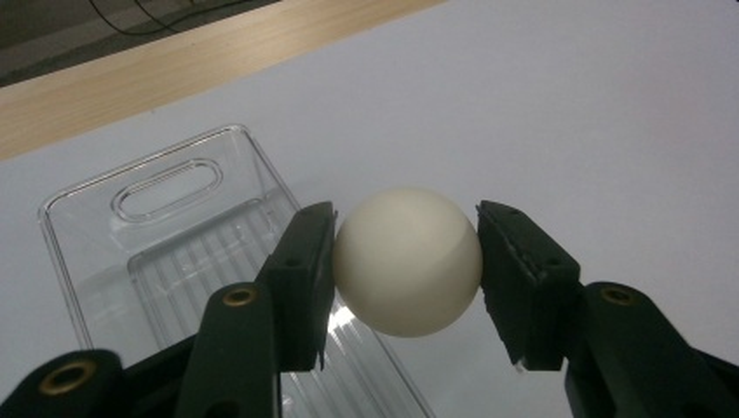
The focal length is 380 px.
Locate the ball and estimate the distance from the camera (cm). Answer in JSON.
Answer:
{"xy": [408, 260], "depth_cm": 8.0}

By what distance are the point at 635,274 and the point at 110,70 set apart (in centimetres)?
44.4

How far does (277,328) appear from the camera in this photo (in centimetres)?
7.1

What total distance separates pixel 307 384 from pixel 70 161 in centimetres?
22.1

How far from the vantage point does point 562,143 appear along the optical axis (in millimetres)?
307

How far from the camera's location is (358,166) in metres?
0.280

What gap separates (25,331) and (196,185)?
12.3 centimetres

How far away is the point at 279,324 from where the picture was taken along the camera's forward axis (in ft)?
0.241

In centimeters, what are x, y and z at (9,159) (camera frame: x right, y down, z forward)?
(-24.4, -3.4, 25.5)

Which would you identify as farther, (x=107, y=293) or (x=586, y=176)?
(x=586, y=176)

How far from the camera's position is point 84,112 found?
302 millimetres

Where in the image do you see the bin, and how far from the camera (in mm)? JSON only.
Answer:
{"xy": [166, 216], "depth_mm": 223}

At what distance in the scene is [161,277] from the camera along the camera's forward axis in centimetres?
22.8

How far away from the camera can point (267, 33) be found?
36.2cm

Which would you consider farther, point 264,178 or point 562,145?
point 562,145

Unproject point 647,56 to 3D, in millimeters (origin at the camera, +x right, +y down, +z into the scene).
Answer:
(272, -150, 368)

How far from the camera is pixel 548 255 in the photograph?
0.242 ft

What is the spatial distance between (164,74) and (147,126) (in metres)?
0.075

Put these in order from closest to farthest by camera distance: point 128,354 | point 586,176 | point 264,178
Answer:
point 128,354, point 264,178, point 586,176
